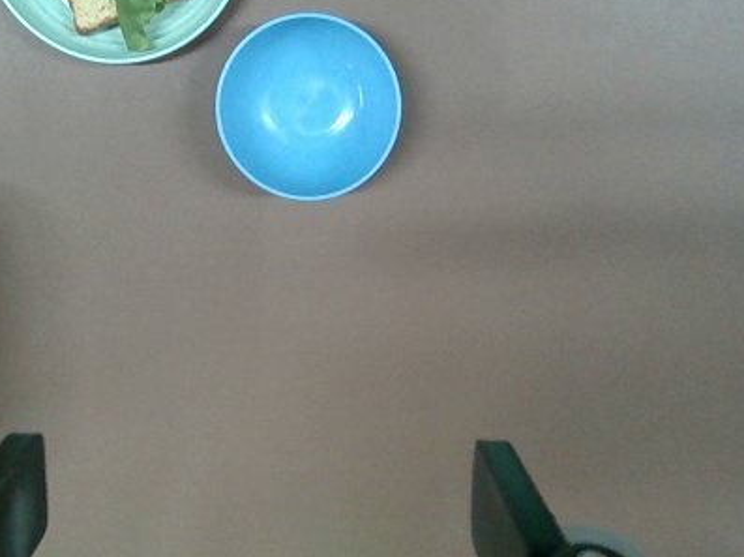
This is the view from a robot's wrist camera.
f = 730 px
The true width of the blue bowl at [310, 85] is 0.13 m.
